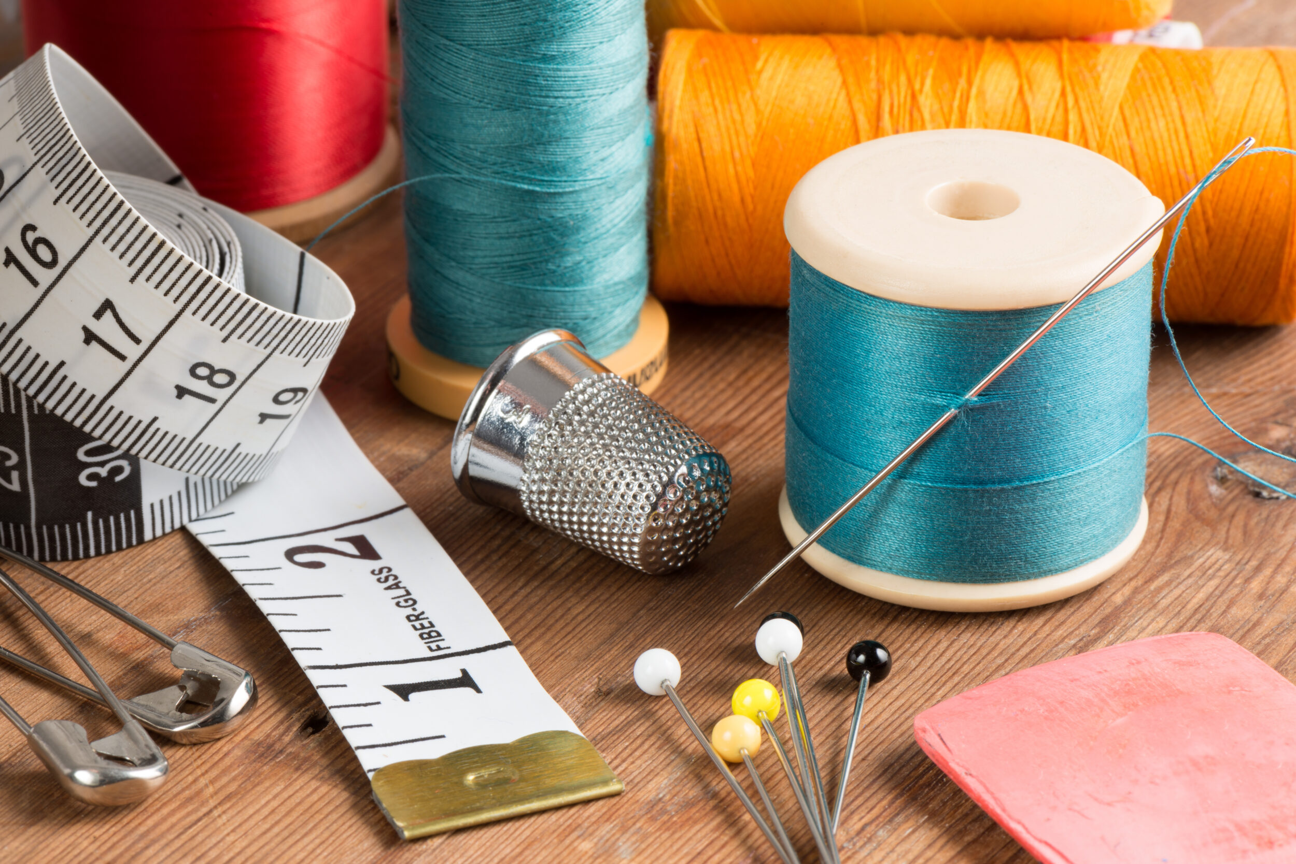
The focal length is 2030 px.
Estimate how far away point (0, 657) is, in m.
0.19
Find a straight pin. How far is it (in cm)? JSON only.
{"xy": [863, 673], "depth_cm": 18.3}
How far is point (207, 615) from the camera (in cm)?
19.4
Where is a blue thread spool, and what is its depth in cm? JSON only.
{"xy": [934, 332], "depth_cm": 17.8}
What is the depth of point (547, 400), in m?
0.20
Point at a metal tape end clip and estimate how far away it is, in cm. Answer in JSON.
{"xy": [491, 784], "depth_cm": 17.3}
